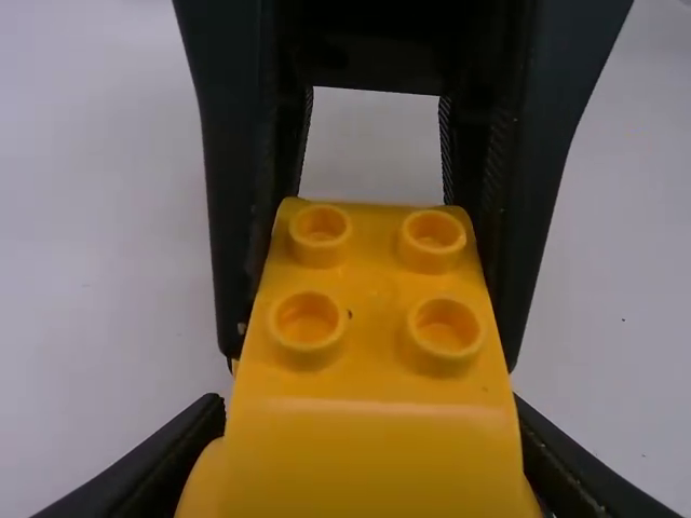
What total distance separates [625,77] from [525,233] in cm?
27.0

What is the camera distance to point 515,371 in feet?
0.39

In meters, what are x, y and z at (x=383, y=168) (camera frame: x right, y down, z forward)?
(0.012, -0.040, 0.180)

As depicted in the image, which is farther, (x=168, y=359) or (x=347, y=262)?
(x=168, y=359)

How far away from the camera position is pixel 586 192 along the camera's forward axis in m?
0.18

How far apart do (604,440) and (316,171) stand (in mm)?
135

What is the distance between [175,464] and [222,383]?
5.0cm

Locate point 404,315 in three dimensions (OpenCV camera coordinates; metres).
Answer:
(0.007, 0.007, 0.059)

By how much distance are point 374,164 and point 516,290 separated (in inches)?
5.07

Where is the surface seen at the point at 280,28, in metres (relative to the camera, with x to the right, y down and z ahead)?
(-0.012, -0.039, 0.069)

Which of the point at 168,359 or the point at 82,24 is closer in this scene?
the point at 168,359

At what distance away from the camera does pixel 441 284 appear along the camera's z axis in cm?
6.5

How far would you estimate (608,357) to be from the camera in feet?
0.40

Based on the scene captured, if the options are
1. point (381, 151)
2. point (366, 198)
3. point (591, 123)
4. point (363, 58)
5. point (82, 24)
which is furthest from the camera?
point (82, 24)

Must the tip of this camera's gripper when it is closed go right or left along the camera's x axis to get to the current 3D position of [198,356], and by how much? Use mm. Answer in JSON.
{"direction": "left", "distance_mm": 44}

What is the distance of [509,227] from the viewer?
6.1 centimetres

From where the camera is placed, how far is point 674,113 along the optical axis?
0.23 metres

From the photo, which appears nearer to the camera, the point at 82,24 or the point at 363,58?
the point at 363,58

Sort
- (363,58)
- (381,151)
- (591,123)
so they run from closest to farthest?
(363,58) < (381,151) < (591,123)

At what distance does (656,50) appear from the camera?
293 mm

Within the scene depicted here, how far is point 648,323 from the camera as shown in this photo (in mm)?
132

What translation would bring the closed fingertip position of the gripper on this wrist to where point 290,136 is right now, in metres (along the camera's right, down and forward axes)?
(-0.015, -0.063, 0.001)

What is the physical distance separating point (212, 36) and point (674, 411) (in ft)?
0.46

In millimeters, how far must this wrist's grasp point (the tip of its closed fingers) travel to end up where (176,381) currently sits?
51

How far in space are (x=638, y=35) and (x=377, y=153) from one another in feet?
0.88

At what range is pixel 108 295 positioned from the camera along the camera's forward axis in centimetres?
12.9

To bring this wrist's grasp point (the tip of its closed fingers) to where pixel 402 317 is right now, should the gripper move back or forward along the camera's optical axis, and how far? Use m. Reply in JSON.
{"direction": "back", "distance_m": 0.036}
